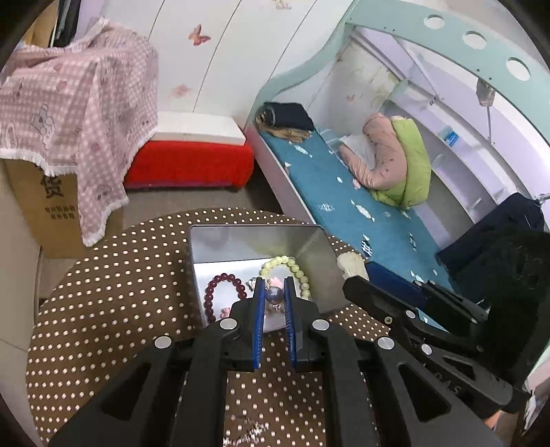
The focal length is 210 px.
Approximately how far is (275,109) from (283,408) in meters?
1.331

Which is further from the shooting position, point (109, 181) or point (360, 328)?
point (109, 181)

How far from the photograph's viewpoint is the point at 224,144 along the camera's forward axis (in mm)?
1078

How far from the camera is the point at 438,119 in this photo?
118.3cm

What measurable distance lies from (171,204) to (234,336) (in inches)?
47.16

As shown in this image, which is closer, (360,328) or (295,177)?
(360,328)

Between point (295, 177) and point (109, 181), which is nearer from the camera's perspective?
point (109, 181)

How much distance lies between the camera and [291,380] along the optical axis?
176 mm

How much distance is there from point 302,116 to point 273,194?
601mm

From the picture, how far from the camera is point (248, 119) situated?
4.366ft

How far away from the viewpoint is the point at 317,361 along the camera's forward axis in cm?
6.5

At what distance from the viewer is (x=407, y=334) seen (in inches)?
3.43

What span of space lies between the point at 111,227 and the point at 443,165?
221.3 cm

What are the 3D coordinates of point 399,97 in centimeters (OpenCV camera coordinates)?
(115.2, -124.6, 145.2)

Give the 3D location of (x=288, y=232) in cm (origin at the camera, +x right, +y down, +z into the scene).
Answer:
(1.3, 0.2, 22.2)

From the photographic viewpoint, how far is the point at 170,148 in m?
0.906

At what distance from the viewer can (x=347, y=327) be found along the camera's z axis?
0.796 ft
